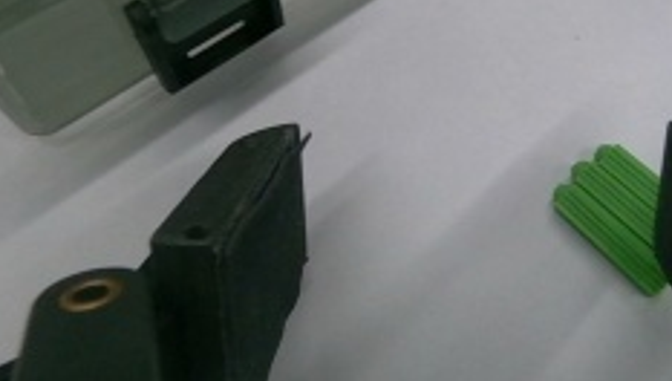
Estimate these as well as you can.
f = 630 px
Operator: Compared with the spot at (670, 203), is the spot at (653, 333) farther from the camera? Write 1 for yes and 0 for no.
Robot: 1
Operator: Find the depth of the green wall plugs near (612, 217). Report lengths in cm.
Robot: Approximately 11.2 cm.
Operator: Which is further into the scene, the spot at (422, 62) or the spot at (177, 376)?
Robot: The spot at (422, 62).
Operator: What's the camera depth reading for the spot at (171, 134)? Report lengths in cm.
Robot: Approximately 12.6 cm.
